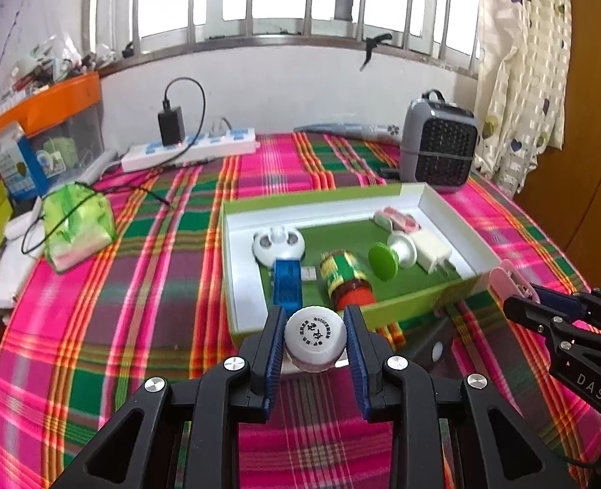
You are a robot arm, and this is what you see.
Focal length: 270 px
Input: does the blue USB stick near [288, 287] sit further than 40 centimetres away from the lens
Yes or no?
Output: no
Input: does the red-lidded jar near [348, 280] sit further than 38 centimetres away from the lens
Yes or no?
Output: no
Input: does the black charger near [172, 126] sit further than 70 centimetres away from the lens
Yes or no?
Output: no
